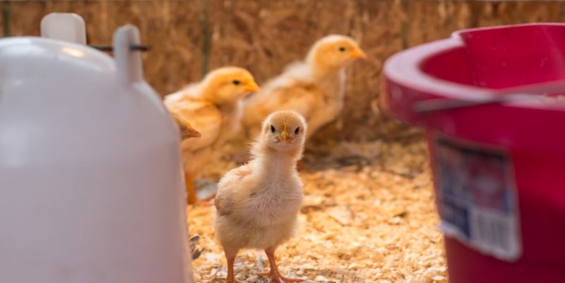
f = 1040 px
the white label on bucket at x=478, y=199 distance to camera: 0.591 metres
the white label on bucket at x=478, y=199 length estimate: 0.075 metres
